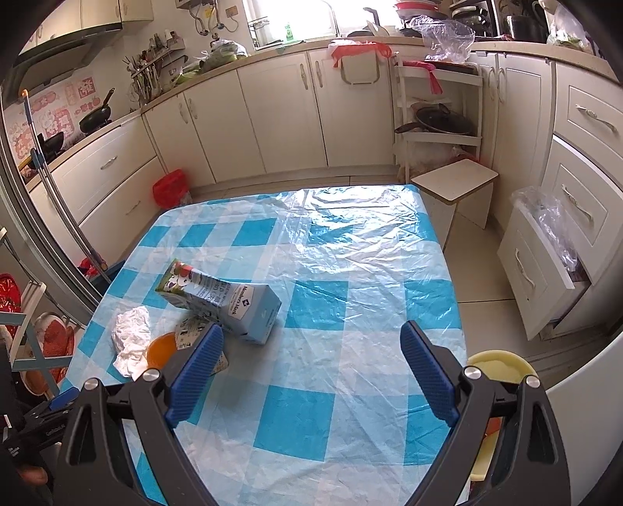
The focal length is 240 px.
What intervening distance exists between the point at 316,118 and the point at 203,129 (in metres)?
0.65

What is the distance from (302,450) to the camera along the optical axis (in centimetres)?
13.0

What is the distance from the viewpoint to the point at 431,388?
7.4cm

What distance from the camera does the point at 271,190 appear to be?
1288 millimetres

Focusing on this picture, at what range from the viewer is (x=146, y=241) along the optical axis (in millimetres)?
367

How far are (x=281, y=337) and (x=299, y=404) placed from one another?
0.211 feet

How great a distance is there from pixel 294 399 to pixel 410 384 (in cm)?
8.8

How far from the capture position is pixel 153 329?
0.760 ft

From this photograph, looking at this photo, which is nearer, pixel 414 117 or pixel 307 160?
pixel 414 117

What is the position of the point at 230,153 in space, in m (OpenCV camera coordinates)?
(-0.468, -0.623, 1.225)

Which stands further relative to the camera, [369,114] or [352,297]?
[369,114]

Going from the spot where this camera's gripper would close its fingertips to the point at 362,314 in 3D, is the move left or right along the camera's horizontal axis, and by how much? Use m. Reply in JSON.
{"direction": "right", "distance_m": 0.044}

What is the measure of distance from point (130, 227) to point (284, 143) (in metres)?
1.01

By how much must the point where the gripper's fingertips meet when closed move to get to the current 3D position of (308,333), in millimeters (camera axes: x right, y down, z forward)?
(-4, 26, 73)

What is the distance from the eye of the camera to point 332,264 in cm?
25.5

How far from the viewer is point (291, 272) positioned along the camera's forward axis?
25.8 centimetres

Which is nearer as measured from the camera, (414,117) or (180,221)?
(180,221)

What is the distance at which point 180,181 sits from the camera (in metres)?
1.26

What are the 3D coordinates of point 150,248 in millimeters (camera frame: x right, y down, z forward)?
(-280, -22, 349)

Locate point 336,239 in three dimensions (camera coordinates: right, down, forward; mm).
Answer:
(29, -25, 281)

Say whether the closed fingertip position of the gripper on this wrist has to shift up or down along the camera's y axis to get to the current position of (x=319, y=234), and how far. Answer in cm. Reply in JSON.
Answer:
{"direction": "up", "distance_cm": 7.0}

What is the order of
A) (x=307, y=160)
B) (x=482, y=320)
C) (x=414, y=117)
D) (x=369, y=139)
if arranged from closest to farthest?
(x=482, y=320) → (x=414, y=117) → (x=369, y=139) → (x=307, y=160)

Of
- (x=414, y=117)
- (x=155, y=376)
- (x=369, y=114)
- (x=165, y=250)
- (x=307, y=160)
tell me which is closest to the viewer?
(x=155, y=376)

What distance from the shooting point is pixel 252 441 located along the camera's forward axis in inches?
5.47

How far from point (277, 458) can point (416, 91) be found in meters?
1.17

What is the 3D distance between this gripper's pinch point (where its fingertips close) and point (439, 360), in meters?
0.07

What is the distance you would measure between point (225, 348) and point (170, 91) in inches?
57.94
